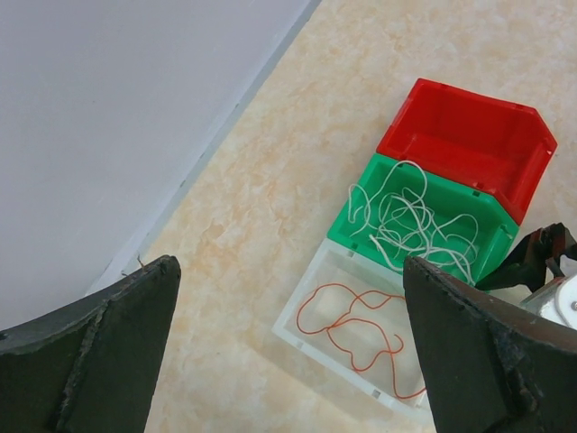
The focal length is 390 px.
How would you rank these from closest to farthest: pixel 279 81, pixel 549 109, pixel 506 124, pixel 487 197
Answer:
1. pixel 487 197
2. pixel 506 124
3. pixel 549 109
4. pixel 279 81

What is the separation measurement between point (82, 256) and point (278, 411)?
0.34 meters

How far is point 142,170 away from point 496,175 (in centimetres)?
48.9

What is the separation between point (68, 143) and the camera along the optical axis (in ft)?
1.51

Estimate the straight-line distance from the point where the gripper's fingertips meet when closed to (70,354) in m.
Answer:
0.09

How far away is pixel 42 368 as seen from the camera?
0.07 m

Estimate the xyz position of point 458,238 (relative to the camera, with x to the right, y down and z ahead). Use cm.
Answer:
(20.9, 2.7, 47.8)

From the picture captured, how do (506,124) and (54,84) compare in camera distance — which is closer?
(54,84)

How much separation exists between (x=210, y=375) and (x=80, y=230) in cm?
26.2

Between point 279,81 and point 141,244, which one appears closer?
point 141,244

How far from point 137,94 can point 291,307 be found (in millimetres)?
340

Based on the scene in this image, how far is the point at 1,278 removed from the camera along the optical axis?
1.511 feet

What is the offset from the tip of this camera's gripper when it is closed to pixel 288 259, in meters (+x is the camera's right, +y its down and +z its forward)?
(0.000, 0.039, 0.381)

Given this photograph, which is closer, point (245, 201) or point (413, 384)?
point (413, 384)

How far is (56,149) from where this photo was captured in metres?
0.45

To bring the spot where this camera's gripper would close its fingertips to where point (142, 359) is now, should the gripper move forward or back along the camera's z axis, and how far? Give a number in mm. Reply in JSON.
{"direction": "back", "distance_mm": 36}

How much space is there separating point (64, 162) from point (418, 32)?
55.2 centimetres

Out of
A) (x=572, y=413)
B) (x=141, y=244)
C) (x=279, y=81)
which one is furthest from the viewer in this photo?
(x=279, y=81)

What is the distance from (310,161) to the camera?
1.899ft

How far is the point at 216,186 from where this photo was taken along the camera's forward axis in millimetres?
605

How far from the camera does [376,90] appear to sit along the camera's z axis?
597 mm

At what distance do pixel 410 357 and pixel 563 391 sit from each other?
41.7 cm

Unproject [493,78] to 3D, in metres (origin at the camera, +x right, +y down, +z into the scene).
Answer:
(0.295, -0.199, 0.555)

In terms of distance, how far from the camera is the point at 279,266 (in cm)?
53.0

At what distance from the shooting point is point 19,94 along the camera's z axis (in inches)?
15.53

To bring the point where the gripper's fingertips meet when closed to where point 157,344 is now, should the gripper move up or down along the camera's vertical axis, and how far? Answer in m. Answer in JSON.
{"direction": "down", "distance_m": 0.022}

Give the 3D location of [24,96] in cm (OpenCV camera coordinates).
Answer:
(-27.3, -12.5, 40.0)
